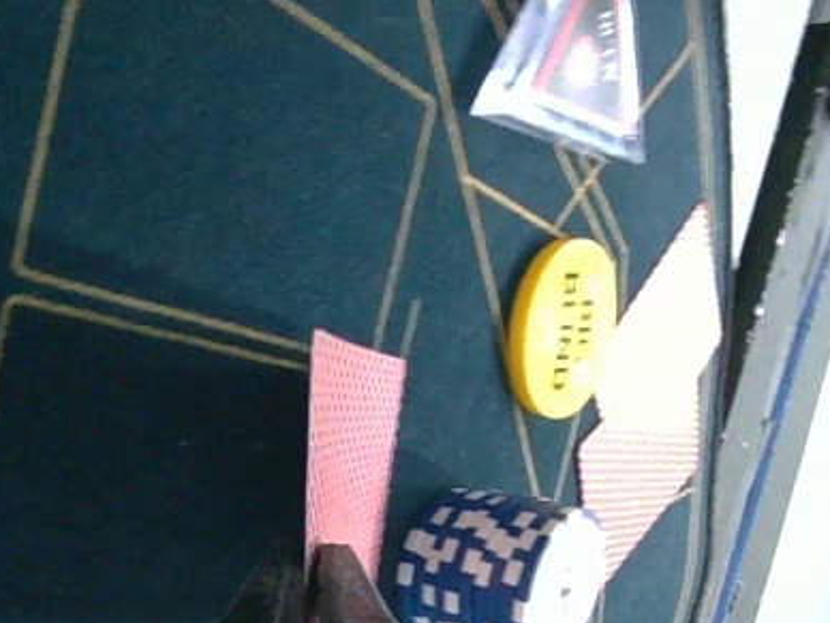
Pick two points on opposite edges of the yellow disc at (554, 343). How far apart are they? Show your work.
Real size ≈ 5.0 cm
Endpoints: (533, 413), (587, 241)
Apparent size = √((587 - 533)² + (413 - 241)²) = 180 px
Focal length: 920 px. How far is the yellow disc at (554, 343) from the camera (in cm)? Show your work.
Distance from the camera = focal length · real size / apparent size = 920 · 5.0 / 180 = 25.6 cm
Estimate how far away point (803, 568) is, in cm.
53.3
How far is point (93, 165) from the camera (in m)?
0.14
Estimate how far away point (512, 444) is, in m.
0.26
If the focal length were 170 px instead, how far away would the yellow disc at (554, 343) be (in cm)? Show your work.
Distance from the camera = focal length · real size / apparent size = 170 · 5.0 / 180 = 4.7 cm
